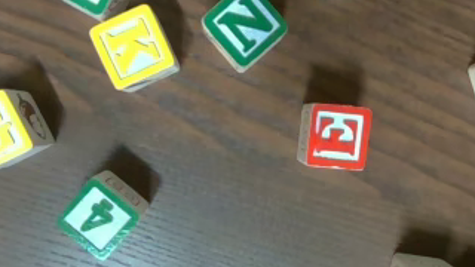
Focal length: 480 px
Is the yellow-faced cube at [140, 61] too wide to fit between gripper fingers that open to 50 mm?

no

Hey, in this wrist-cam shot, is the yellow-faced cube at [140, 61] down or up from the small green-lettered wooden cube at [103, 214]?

up

